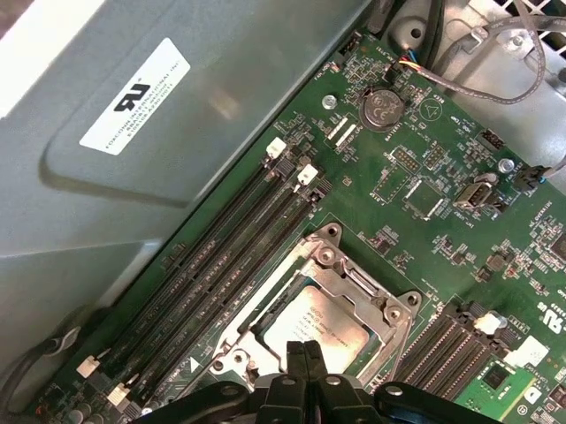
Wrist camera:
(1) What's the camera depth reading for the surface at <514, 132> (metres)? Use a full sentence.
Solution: From the look of it, the surface at <514, 132> is 0.20 meters from the camera.
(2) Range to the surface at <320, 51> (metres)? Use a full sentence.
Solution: The camera is separated from the surface at <320, 51> by 0.18 meters.
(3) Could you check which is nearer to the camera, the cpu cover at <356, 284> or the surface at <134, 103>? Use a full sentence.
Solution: The cpu cover at <356, 284> and the surface at <134, 103> differ in depth, and the closer of them is the surface at <134, 103>.
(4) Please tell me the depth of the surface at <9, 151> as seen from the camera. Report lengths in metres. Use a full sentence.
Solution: The camera's distance to the surface at <9, 151> comes out to 0.06 meters.
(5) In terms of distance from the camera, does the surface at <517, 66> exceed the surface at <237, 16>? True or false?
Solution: True
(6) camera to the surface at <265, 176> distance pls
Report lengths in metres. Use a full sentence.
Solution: The z-distance from the camera to the surface at <265, 176> is 0.19 meters.
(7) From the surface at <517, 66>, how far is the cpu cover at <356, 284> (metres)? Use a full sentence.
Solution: The vector from the surface at <517, 66> to the cpu cover at <356, 284> has a length of 0.16 meters.
